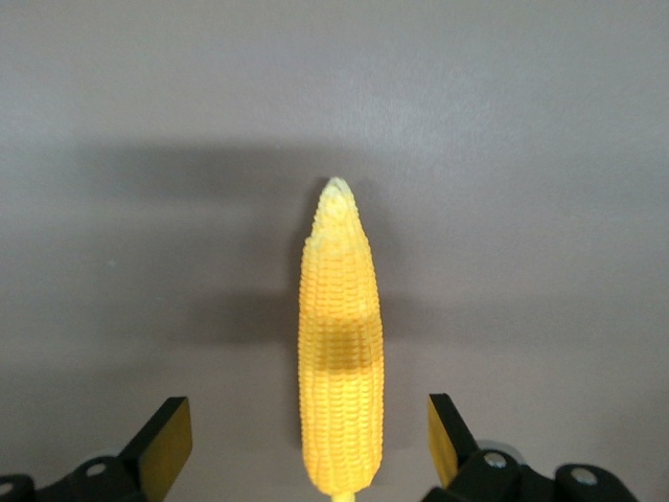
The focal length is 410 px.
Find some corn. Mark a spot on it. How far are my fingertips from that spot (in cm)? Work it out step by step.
Where the fingertips would meet: pixel (310, 399), depth ≈ 16.4 cm
Corn: pixel (340, 345), depth ≈ 20.8 cm
Forward = object depth − fingertip depth = 20.8 − 16.4 = 4.4 cm
Right of the fingertips ≈ 1.2 cm
Down from the fingertips ≈ -1.2 cm
Distance = √(forward² + right² + down²) = √(4.4² + 1.2² + (-1.2)²) = 4.7 cm
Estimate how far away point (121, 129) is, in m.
0.219
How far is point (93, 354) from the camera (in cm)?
25.2
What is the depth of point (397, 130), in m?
0.222
